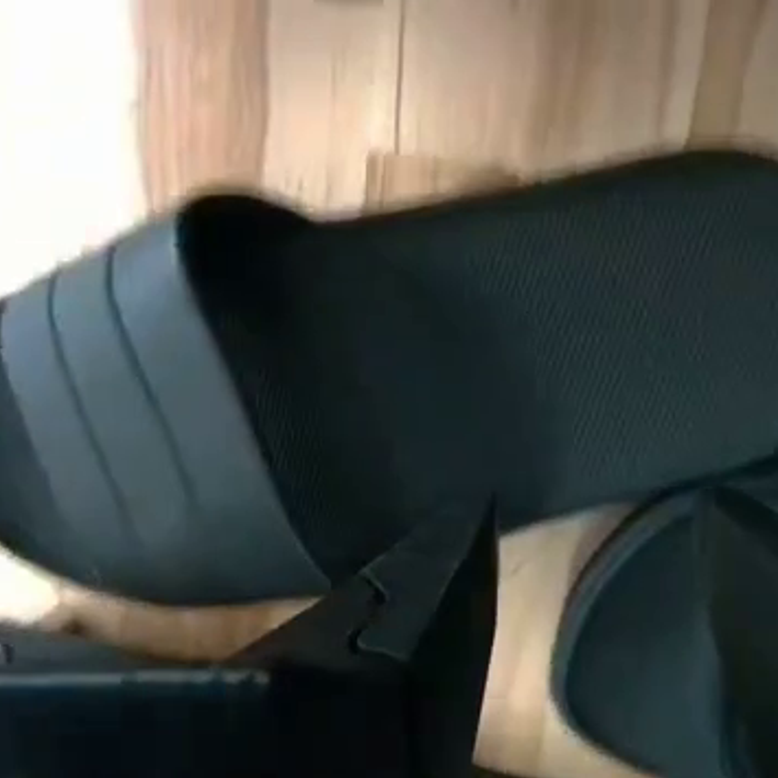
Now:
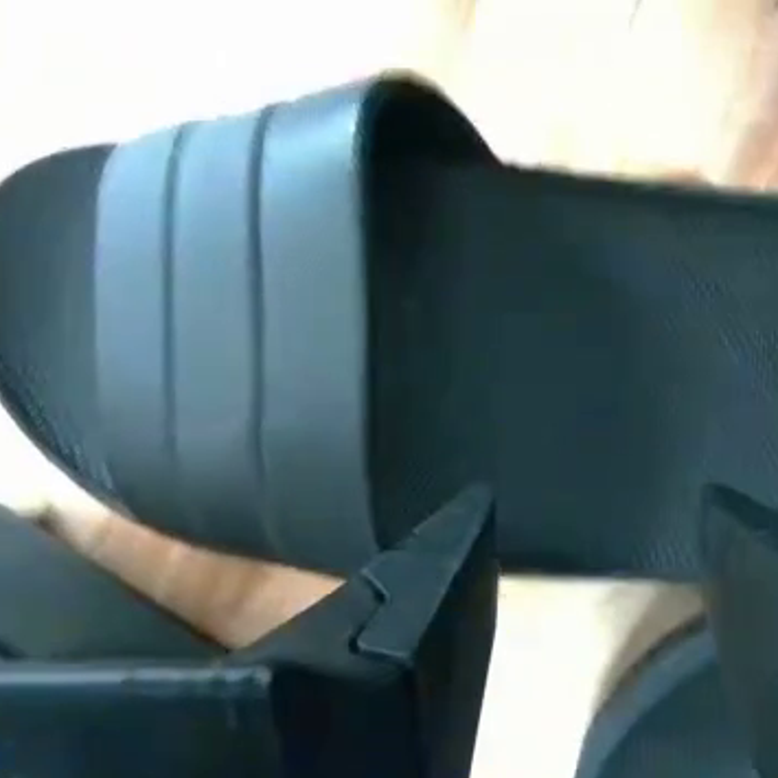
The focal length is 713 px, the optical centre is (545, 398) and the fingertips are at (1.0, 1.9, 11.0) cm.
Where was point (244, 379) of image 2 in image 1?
[170, 470]
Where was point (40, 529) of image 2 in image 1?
[73, 635]
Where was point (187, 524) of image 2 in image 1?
[176, 595]
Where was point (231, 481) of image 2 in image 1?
[192, 550]
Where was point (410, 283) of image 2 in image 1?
[277, 344]
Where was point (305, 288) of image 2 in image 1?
[185, 385]
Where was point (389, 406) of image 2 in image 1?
[295, 446]
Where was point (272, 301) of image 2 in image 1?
[165, 402]
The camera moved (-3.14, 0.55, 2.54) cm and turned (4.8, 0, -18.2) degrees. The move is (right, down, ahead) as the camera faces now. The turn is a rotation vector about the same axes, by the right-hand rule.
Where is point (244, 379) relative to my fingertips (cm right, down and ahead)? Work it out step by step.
Match in image 1: (170, 470)
Lens distortion: small
Without the rotation = (170, 470) rotated by (-4.8, 0, 18.2) degrees = (155, 408)
Shift in x = 155 - 244 = -89 px
Pixels from centre = 155 - 545 = -390 px
Depth = (focal length * move right - pixels from centre * move ahead) / shift = (713 * (-3.14) - (-390) * 2.54) / (-89) = (-2238.82 - (-990.6)) / (-89) = -1248.22 / (-89) = 14.0 cm
Right of the camera = (x - centre x) * depth / focal length = (244 - 545) * 14.0 / 713 = -5.9 cm
Down from the camera = (y - centre y) * depth / focal length = (379 - 398) * 14.0 / 713 = -0.4 cm
Offset = (right, down, depth) - fingertips = (-5.9, -0.4, 14.0) - (1.0, 1.9, 11.0) = (-6.9, -2.3, 3.0) cm
Would the fingertips close on that exact spot? no
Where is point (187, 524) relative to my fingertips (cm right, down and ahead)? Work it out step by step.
Match in image 1: (176, 595)
Lens distortion: small
Without the rotation = (176, 595) rotated by (-4.8, 0, 18.2) degrees = (115, 531)
Shift in x = 115 - 187 = -72 px
Pixels from centre = 115 - 545 = -430 px
Depth = (focal length * move right - pixels from centre * move ahead) / shift = (713 * (-3.14) - (-430) * 2.54) / (-72) = (-2238.82 - (-1092.2)) / (-72) = -1146.62 / (-72) = 15.9 cm
Right of the camera = (x - centre x) * depth / focal length = (187 - 545) * 15.9 / 713 = -8.0 cm
Down from the camera = (y - centre y) * depth / focal length = (524 - 398) * 15.9 / 713 = 2.8 cm
Offset = (right, down, depth) - fingertips = (-8.0, 2.8, 15.9) - (1.0, 1.9, 11.0) = (-9.0, 0.9, 4.9) cm
Would the fingertips close on that exact spot? no
